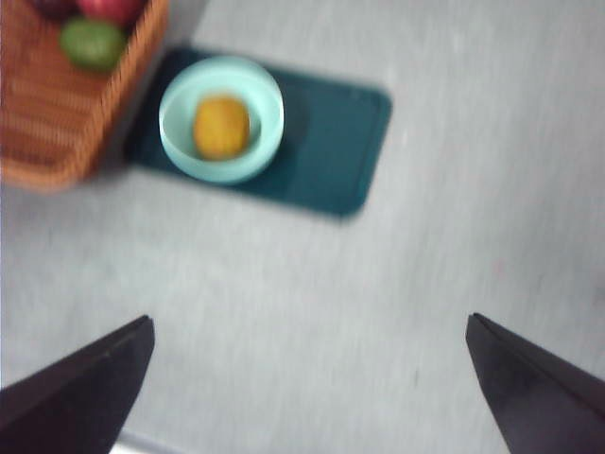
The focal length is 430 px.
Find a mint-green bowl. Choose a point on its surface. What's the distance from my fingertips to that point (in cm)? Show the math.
Where the fingertips would meet: at (313, 328), depth ≈ 12.3 cm
Mint-green bowl: at (233, 76), depth ≈ 43.5 cm
Forward = object depth - fingertip depth = 43.5 - 12.3 = 31.2 cm
Right of the fingertips ≈ -7.8 cm
Down from the fingertips ≈ -18.2 cm
Straight-line distance = √(forward² + right² + down²) = √(31.2² + (-7.8)² + (-18.2)²) = 37.0 cm
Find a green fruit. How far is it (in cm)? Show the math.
Position in the image: (91, 43)
Edges: (60, 33), (120, 53)
Span in pixels = √((120 - 60)² + (53 - 33)²) = 63 px
Real span ≈ 6.7 cm
Depth = focal length · real span / span in pixels = 430 · 6.7 / 63 = 45.7 cm
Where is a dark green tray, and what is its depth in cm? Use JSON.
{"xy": [319, 170], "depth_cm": 44.8}
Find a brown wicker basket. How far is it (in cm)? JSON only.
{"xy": [60, 109], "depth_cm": 47.8}
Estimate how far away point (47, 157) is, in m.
0.46
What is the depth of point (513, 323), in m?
0.40
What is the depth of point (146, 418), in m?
0.39
